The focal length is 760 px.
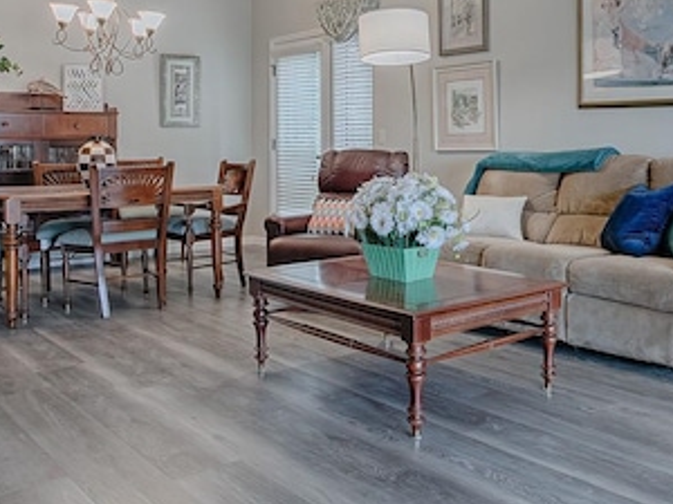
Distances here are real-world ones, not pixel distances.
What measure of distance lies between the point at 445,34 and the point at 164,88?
3169 mm

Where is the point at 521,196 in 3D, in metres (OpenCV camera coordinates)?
(1.17, -0.35, 4.70)

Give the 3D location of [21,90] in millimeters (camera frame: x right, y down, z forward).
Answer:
(-2628, -1408, 6956)

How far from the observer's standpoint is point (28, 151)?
22.3ft

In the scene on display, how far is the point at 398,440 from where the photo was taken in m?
2.85

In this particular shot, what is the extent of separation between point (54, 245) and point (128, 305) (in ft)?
1.97

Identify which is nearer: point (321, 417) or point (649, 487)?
point (649, 487)

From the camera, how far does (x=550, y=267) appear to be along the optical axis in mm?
3829

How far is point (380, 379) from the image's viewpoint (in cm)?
358

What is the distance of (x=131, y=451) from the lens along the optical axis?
9.60 ft

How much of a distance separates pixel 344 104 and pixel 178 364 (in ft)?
11.6

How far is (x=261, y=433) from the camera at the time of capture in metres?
3.01

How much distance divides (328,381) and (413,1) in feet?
11.7

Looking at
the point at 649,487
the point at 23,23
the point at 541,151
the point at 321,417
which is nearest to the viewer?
the point at 649,487

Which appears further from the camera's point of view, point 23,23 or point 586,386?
point 23,23

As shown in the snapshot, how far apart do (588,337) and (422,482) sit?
155 cm

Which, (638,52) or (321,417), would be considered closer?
(321,417)

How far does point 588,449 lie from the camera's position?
2663 millimetres

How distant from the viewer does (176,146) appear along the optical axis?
7858 mm

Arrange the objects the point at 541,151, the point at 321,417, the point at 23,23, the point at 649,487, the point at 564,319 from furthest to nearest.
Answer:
the point at 23,23 > the point at 541,151 > the point at 564,319 > the point at 321,417 > the point at 649,487

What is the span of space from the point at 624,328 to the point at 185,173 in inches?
212

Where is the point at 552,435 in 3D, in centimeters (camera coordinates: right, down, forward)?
(80, 67, 280)

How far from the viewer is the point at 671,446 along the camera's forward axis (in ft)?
8.63
